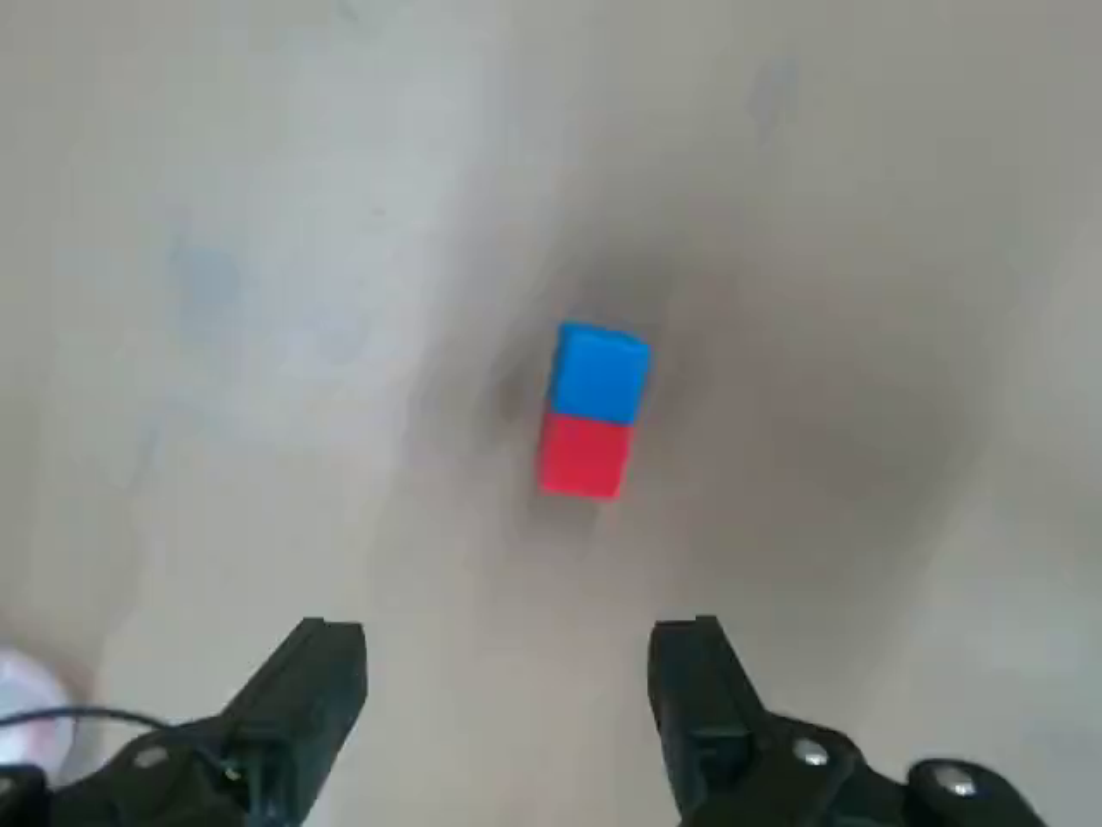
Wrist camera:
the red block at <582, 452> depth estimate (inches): 10.9
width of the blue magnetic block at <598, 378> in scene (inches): 1.5
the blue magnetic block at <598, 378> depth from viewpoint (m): 0.269
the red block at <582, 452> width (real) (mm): 35
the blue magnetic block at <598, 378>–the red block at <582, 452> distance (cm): 3.2
